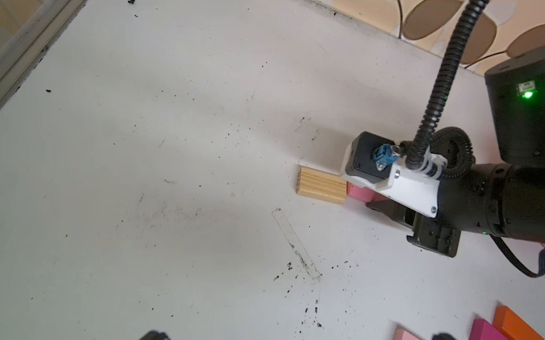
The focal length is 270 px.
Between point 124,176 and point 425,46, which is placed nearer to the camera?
point 124,176

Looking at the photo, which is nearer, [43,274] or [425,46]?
[43,274]

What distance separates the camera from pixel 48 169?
285mm

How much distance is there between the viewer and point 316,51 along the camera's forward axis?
445mm

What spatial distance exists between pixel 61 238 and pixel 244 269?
0.164 m

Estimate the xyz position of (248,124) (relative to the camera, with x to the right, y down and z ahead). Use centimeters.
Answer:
(-2.8, -5.2, 35.3)

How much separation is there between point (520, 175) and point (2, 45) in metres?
0.556

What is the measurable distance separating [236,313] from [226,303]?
0.013 meters

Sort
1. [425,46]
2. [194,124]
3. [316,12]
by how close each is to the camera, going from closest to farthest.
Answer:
[194,124]
[316,12]
[425,46]

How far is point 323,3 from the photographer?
51.8 cm

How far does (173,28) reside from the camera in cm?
40.0

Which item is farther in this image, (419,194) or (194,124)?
(194,124)

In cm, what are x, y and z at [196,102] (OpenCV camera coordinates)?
(-9.1, -7.6, 35.2)

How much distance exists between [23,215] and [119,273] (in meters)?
0.097

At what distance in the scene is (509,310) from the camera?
11.51 inches

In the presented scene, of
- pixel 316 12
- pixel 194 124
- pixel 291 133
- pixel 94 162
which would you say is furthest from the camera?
pixel 316 12

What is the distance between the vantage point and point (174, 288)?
254 millimetres

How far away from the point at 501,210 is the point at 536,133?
2.78 inches

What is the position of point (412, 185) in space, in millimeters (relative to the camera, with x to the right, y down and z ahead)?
(129, 14, 235)

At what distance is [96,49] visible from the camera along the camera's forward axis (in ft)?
1.173

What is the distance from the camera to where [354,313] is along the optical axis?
0.890ft

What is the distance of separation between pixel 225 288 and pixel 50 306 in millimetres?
139

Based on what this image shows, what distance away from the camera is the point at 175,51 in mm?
382
